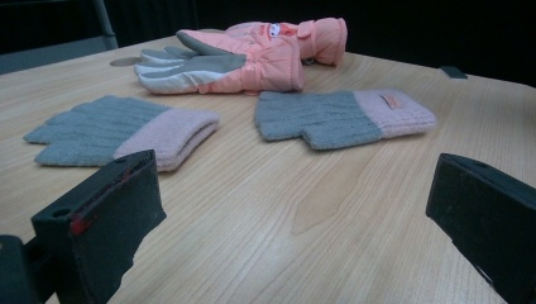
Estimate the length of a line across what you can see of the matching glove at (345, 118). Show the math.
Real span ≈ 16.1 cm
Opposite edges: (256, 120), (434, 118)
Apparent span = sqrt((434 - 256)^2 + (120 - 118)^2) = 178 px
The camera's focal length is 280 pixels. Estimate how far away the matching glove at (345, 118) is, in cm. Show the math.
Distance = focal length * real span / apparent span = 280 * 16.1 / 178 = 25.3 cm
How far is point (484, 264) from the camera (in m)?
0.07
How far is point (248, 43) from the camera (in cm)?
34.8
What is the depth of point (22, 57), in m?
1.27
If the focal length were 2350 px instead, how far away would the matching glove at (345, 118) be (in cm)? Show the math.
Distance = focal length * real span / apparent span = 2350 * 16.1 / 178 = 212.6 cm
